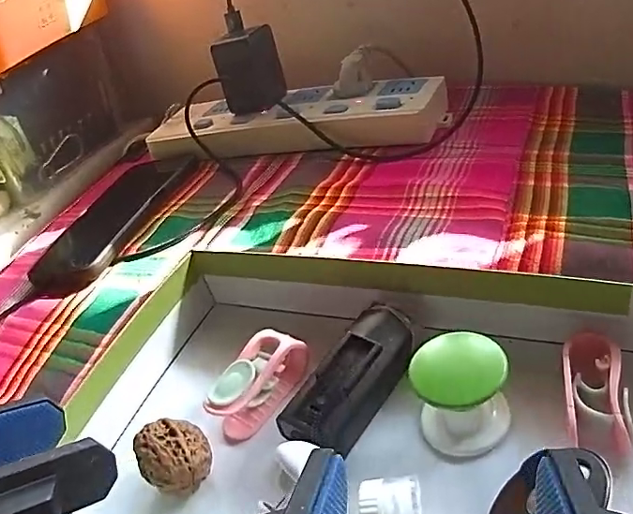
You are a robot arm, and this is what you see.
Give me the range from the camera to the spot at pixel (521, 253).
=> 26.9 cm
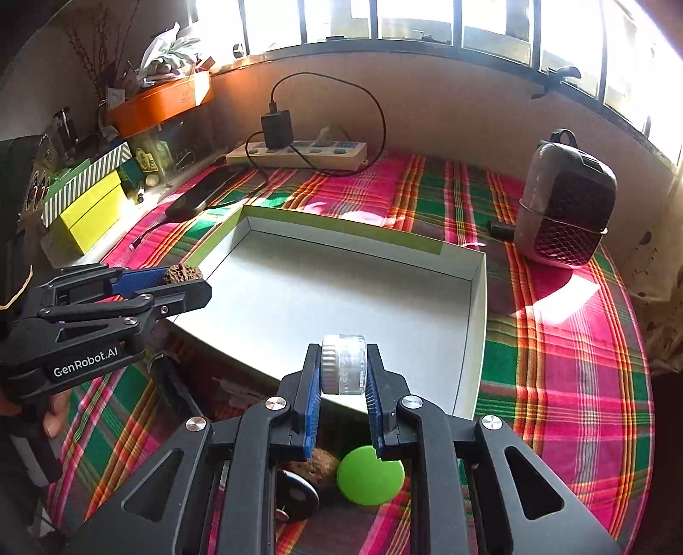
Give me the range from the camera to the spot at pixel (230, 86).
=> 42.5 cm
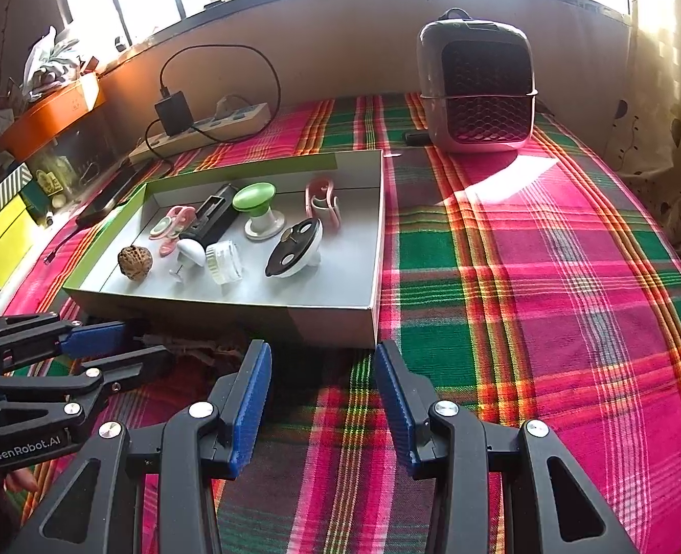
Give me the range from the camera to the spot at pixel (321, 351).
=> 16.0 cm
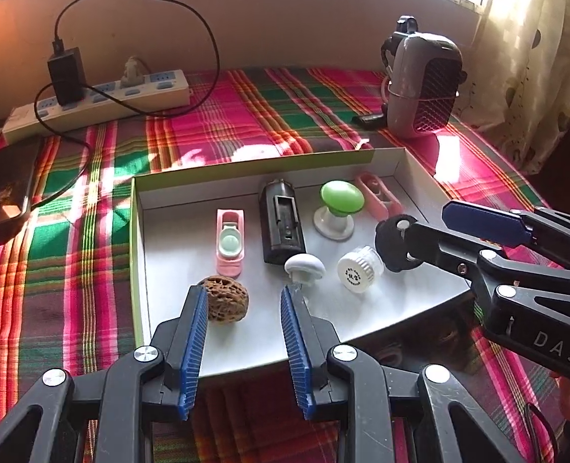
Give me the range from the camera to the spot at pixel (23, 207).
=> 19.3 cm
